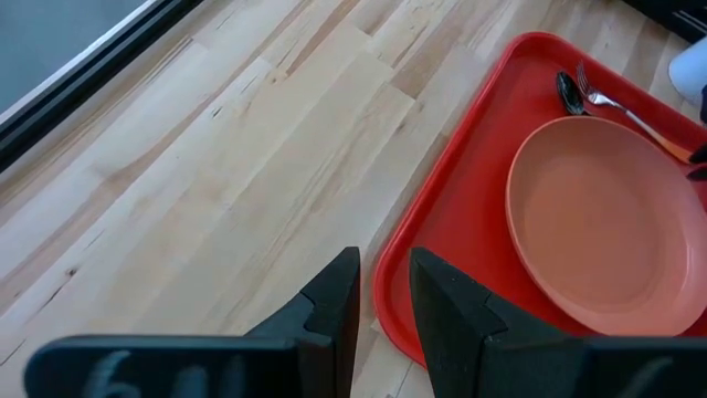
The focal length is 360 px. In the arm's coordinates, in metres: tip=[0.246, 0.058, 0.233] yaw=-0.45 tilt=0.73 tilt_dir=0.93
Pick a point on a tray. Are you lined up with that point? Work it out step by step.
Tray: at (453, 222)
Where the gripper would land if lowered straight down: (324, 314)
Gap right in the picture ≈ 0.138 m
Gap up in the picture ≈ 0.098 m
Picture right, in the arm's axes = (cos(yaw), sin(yaw)) = (cos(-0.45), sin(-0.45)) = (0.900, -0.435)
Picture up, in the arm's axes = (-sin(yaw), cos(yaw)) = (0.435, 0.900)
Move = gap right × picture right + gap up × picture up = 0.138 × (0.900, -0.435) + 0.098 × (0.435, 0.900) = (0.167, 0.028) m
Goal = tip + move = (0.246, 0.058) + (0.167, 0.028) = (0.413, 0.086) m
Distance to move = √(0.167² + 0.028²) = 0.169 m
Lined up (within 0.02 m)? 0.169 ≥ 0.02, so no
